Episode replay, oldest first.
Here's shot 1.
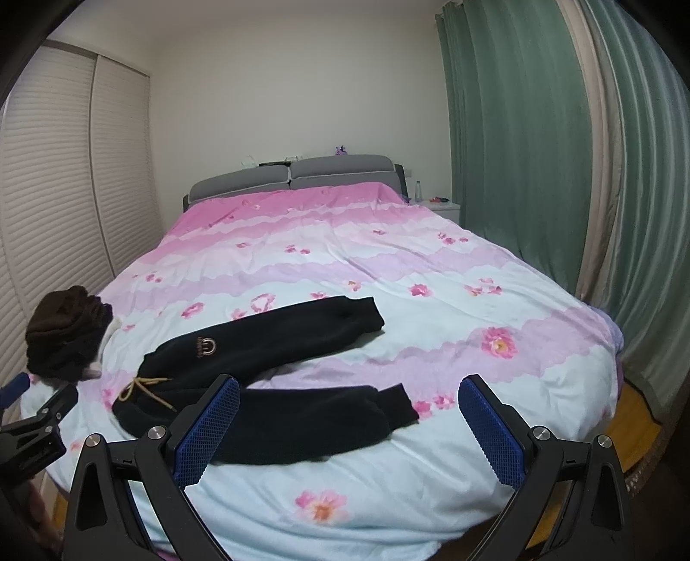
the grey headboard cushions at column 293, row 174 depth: 1999 millimeters
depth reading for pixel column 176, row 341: 473 millimeters
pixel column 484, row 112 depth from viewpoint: 1484 millimeters
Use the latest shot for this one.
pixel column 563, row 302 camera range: 499 millimeters
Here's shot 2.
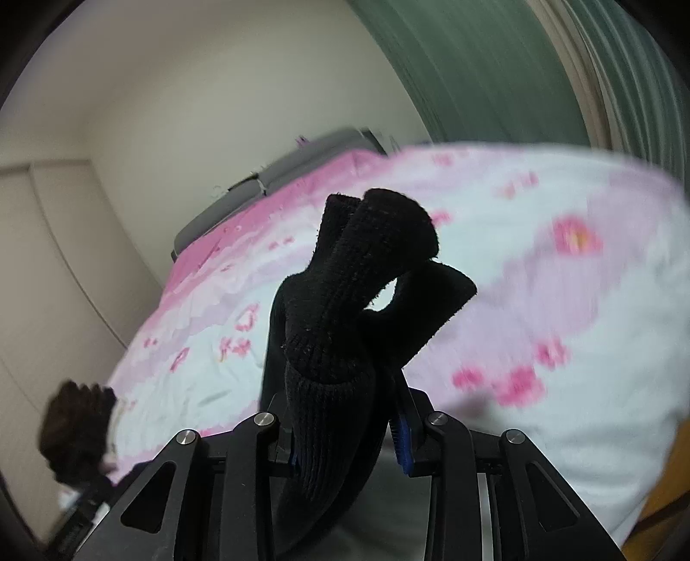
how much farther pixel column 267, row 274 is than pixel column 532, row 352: 373 millimeters
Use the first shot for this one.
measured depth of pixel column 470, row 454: 286 millimeters
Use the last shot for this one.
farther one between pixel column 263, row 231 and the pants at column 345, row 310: Pixel column 263, row 231
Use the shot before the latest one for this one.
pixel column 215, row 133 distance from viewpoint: 1877 millimeters
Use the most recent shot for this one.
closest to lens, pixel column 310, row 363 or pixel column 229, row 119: Pixel column 310, row 363
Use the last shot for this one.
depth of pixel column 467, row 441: 61 millimeters
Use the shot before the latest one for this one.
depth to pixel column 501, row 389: 380 millimeters
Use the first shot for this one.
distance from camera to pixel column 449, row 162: 2288 millimeters
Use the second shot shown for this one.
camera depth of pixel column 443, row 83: 1343 millimeters
